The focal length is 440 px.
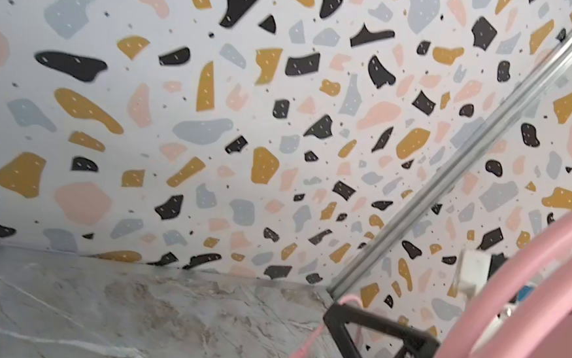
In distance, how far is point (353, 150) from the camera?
69.8 centimetres

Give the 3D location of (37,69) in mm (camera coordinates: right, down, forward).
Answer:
(-203, -81, 485)

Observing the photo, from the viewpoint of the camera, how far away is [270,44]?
54.2 centimetres

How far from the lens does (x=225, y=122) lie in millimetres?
588

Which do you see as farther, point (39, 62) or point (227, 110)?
point (227, 110)

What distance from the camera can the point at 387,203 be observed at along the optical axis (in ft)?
2.701

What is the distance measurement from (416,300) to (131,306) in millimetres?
492

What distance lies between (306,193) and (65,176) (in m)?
0.303

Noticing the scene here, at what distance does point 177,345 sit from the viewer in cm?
57.7

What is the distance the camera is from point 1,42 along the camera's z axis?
463mm

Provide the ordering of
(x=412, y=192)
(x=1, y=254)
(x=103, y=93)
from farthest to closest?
(x=412, y=192)
(x=1, y=254)
(x=103, y=93)

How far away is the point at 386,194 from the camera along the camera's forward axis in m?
0.805

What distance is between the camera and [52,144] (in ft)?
1.748

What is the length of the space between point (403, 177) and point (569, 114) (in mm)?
310

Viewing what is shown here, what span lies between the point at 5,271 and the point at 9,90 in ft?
0.560

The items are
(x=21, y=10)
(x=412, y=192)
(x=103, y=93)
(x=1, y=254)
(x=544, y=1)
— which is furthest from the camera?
(x=412, y=192)

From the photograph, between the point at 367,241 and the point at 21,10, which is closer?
the point at 21,10

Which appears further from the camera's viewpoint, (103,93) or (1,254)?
(1,254)

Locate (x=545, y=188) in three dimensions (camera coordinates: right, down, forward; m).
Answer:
(0.450, 0.009, 0.698)

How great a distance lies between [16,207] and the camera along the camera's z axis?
1.848 ft

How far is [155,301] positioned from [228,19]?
1.083 ft

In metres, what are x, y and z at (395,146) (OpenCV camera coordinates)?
(0.182, -0.049, 0.730)

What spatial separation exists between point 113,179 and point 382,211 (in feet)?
1.464
